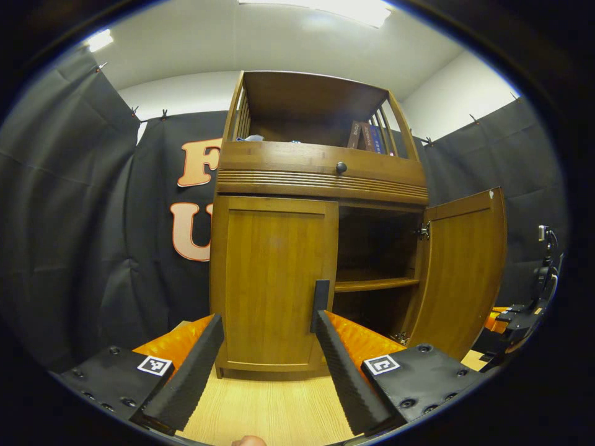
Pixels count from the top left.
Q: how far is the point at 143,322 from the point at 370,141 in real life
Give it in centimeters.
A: Approx. 152.3 centimeters
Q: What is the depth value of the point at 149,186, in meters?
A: Approx. 0.873 meters
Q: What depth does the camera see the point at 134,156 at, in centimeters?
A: Approx. 82.6 centimeters
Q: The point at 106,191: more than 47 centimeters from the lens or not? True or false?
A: True
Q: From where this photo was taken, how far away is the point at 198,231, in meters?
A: Approx. 0.905 meters
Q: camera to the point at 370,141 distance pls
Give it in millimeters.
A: Approx. 721 millimeters
